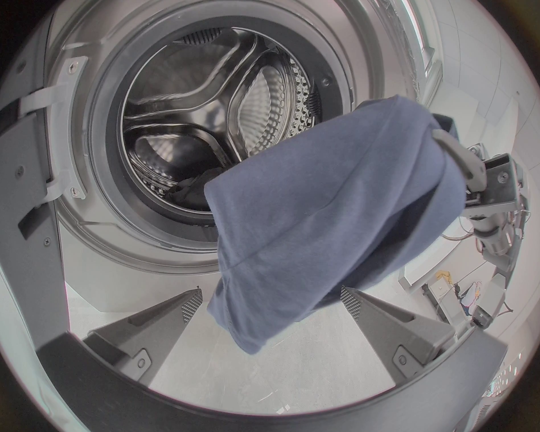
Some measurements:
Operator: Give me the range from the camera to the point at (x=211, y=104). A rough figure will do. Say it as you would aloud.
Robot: Two hundred ninety-three millimetres
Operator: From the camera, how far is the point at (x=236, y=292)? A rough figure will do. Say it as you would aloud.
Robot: One hundred five millimetres
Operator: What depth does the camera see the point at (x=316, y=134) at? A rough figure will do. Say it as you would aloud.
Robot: Eighty-four millimetres
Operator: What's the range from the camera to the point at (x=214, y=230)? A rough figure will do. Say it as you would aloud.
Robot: Two hundred fifty-eight millimetres
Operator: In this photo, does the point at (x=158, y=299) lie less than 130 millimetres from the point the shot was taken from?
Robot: Nope
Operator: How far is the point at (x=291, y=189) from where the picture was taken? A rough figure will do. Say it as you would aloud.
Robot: Ninety-four millimetres
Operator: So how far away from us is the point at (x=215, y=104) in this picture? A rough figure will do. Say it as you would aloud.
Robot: Two hundred ninety-seven millimetres
